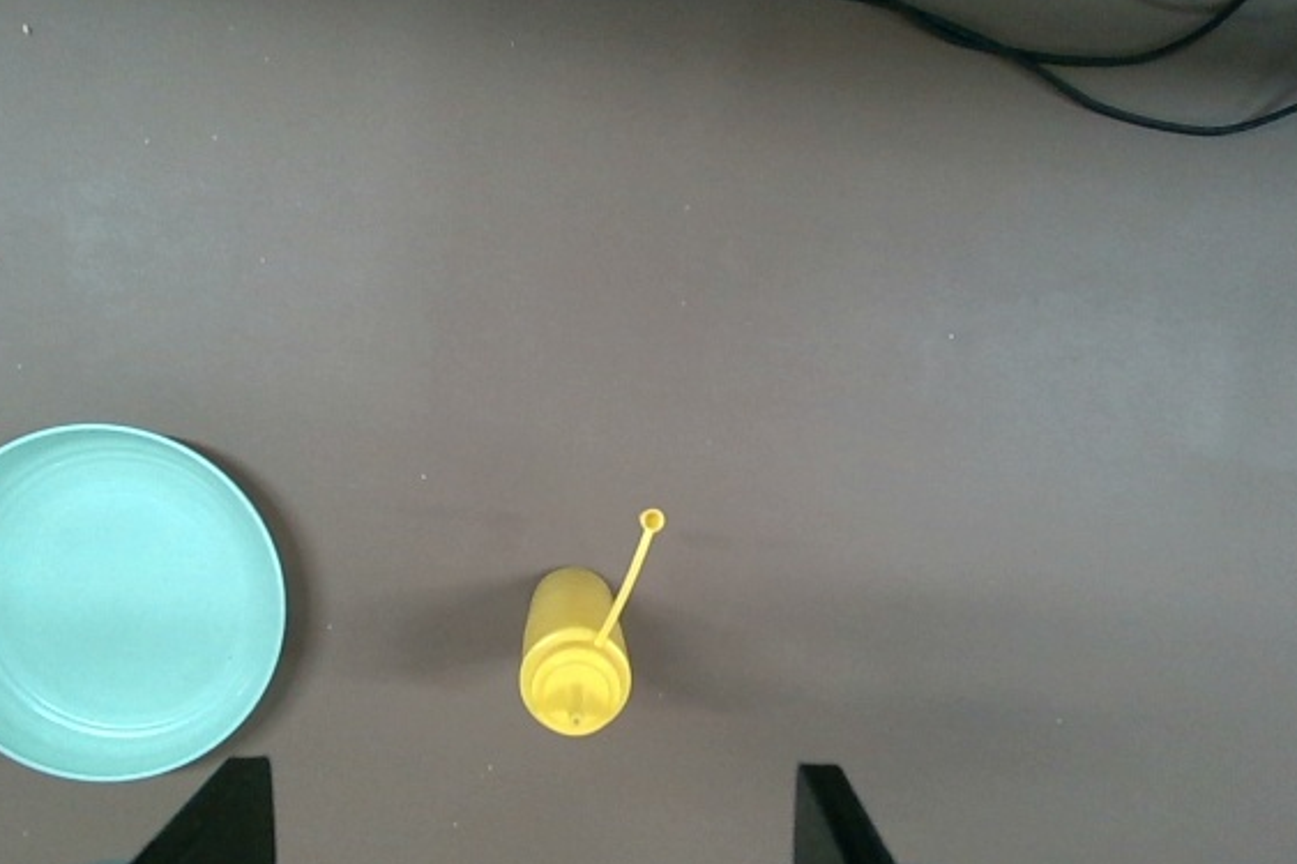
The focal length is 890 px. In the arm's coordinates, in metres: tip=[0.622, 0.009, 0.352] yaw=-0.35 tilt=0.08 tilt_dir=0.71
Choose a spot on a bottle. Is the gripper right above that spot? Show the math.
Bottle: at (574, 676)
Where the gripper would land: (551, 534)
Gap right in the picture ≈ 0.010 m
Gap up in the picture ≈ -0.040 m
Picture right, in the arm's axes = (cos(yaw), sin(yaw)) = (cos(-0.35), sin(-0.35)) = (0.939, -0.343)
Picture up, in the arm's axes = (-sin(yaw), cos(yaw)) = (0.343, 0.939)
Move = gap right · picture right + gap up · picture up = 0.010 · (0.939, -0.343) + (-0.040) · (0.343, 0.939) = (-0.004, -0.041) m
Goal = tip + move = (0.622, 0.009) + (-0.004, -0.041) = (0.618, -0.032) m
Length of the move = √((-0.004)² + (-0.041)²) = 0.041 m
Lined up (within 0.02 m)? 0.041 ≥ 0.02, so no
